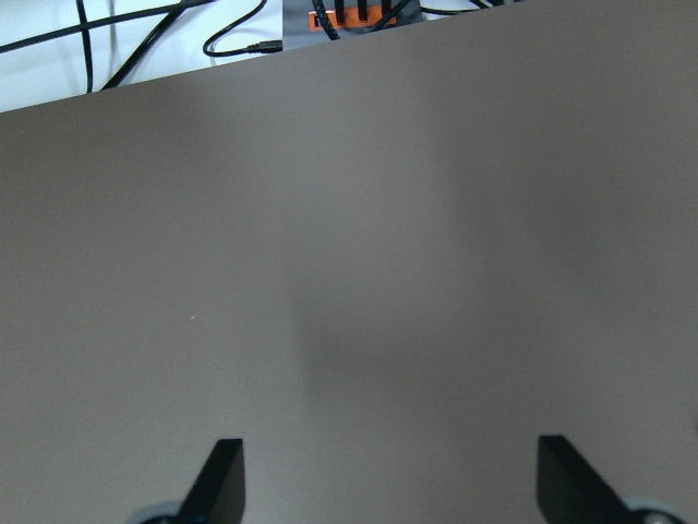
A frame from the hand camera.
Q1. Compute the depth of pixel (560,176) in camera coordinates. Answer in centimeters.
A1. around 27.1 cm

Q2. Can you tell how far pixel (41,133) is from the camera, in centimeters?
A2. around 29.0 cm

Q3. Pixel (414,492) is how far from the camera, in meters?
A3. around 0.229 m

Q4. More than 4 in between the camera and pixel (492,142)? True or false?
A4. true

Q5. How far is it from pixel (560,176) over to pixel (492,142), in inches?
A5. around 1.6 in

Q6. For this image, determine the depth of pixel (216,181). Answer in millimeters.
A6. around 278 mm

